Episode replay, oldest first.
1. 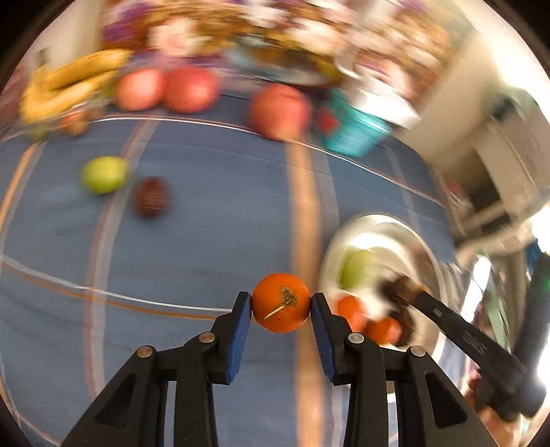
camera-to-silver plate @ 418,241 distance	257 mm.
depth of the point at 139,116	197 mm.
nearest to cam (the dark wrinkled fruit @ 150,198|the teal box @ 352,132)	The dark wrinkled fruit.
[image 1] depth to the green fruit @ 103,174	139 mm.
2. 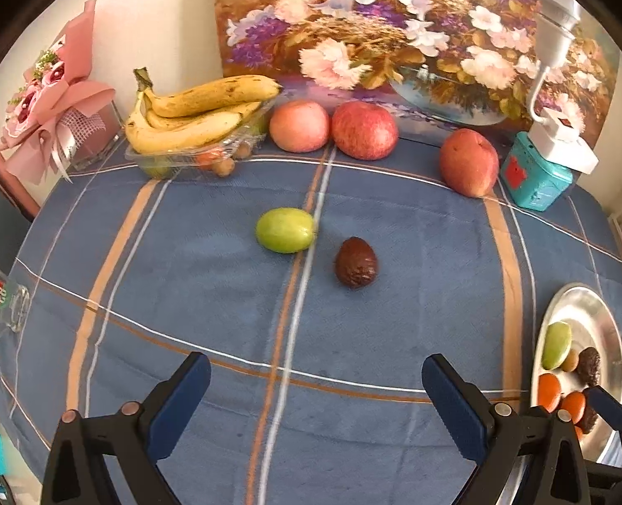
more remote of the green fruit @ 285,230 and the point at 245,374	The green fruit @ 285,230.
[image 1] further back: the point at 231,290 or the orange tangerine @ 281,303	The point at 231,290.
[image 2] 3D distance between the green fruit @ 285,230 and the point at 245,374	115 mm.
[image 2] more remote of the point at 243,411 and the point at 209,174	The point at 209,174.
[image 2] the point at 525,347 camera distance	163 mm.
